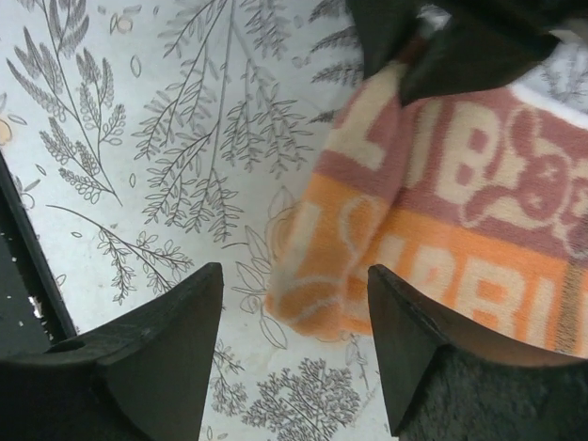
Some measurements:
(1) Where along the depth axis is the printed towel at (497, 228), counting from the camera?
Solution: 19.2 cm
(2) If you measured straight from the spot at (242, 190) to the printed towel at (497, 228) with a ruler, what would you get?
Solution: 12.1 cm
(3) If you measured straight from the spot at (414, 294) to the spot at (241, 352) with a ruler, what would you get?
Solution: 11.3 cm
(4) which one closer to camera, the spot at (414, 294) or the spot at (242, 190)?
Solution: the spot at (414, 294)
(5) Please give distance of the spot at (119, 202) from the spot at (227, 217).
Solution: 4.7 cm
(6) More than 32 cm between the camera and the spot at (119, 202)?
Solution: no
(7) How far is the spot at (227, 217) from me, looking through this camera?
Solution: 18.6 cm
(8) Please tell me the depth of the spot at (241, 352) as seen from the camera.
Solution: 19.7 cm
